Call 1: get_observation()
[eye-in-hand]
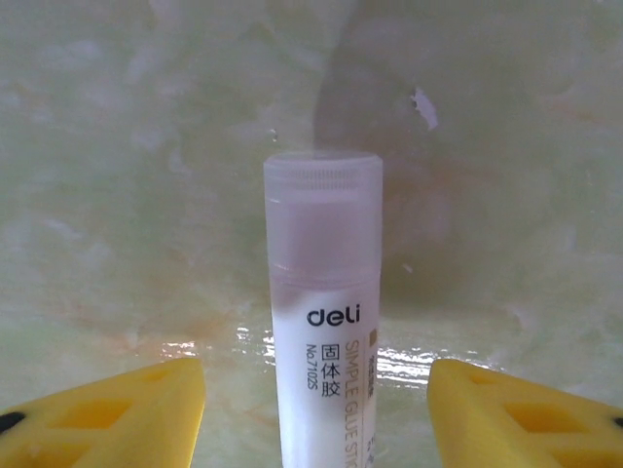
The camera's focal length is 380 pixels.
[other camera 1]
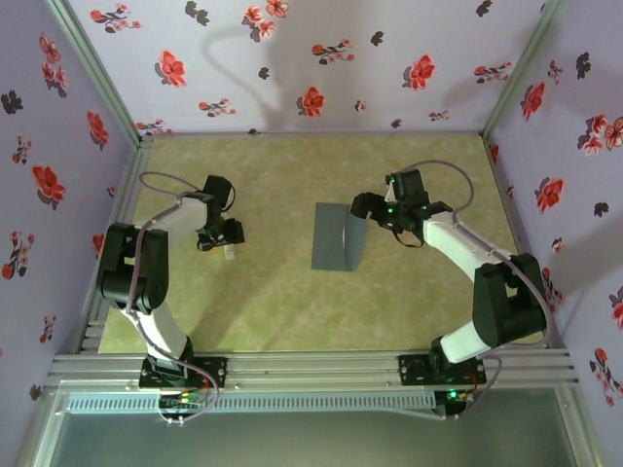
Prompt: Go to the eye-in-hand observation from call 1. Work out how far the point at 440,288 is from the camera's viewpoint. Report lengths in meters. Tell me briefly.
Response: Estimated at 0.105 m.

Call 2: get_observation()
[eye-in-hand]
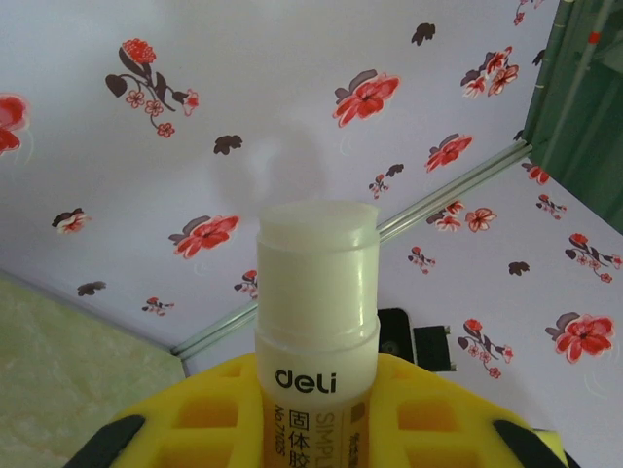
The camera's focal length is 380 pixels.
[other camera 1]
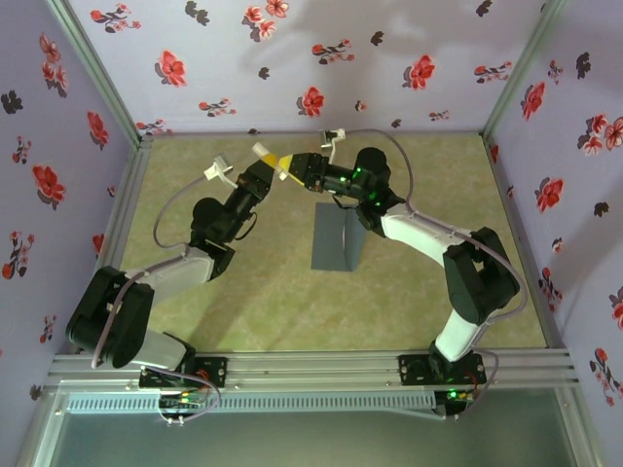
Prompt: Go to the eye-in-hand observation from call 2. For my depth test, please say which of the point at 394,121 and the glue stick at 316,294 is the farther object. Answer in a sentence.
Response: That would be the point at 394,121.

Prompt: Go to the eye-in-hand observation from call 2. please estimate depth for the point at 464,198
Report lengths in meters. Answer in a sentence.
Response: The camera is 0.906 m from the point at 464,198.

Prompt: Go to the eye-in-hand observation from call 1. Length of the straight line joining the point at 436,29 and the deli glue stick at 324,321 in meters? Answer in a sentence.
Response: It's about 0.071 m.

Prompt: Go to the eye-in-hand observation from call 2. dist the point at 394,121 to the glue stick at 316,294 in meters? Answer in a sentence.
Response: I'd say 0.652 m.

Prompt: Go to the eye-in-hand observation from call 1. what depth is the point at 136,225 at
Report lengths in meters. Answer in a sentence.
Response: It's roughly 0.097 m from the lens.

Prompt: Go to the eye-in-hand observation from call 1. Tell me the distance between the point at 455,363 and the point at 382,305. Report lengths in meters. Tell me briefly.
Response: ~0.026 m

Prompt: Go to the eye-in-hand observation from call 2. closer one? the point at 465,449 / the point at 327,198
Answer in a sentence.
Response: The point at 465,449 is in front.

